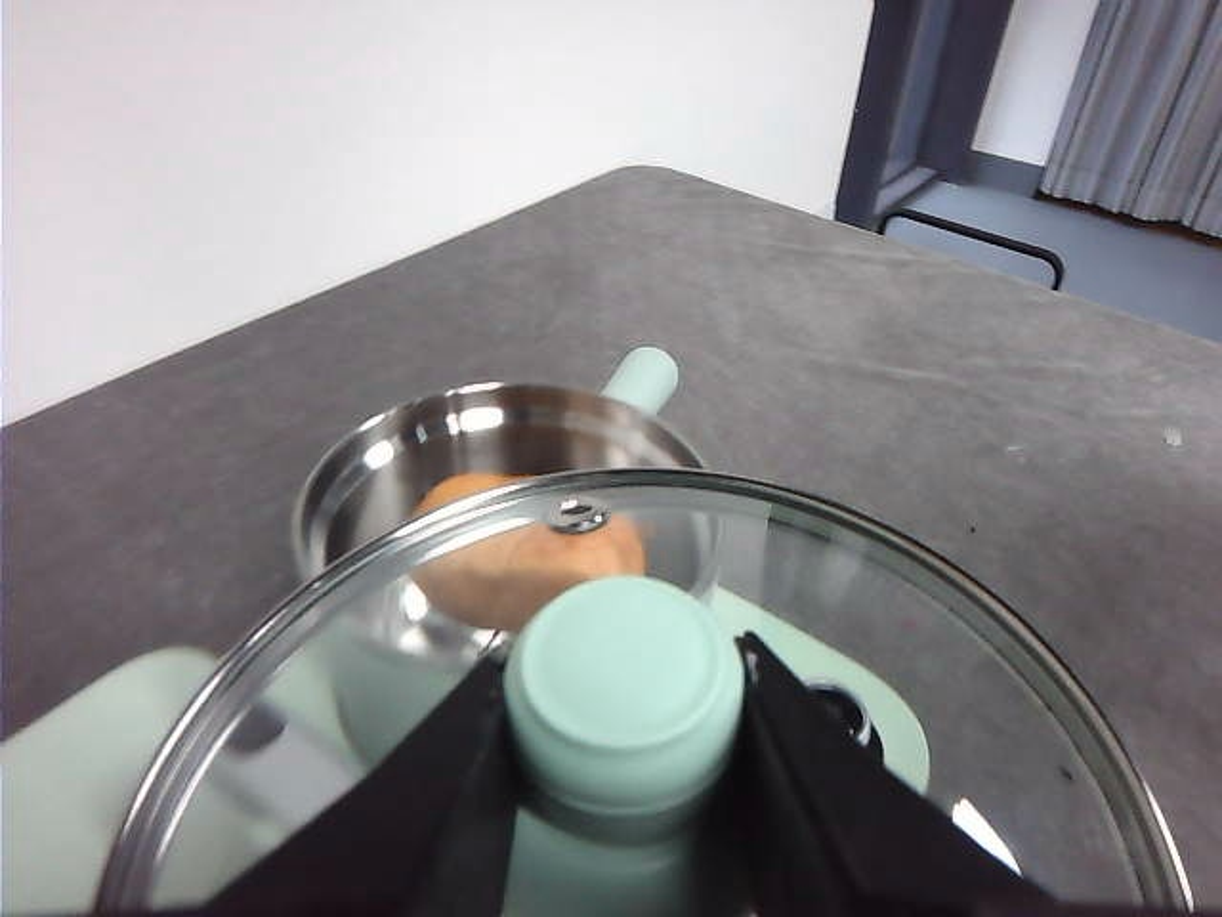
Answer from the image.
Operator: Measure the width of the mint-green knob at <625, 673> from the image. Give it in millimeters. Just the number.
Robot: 27
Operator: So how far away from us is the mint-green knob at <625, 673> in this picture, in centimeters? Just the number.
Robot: 10.6
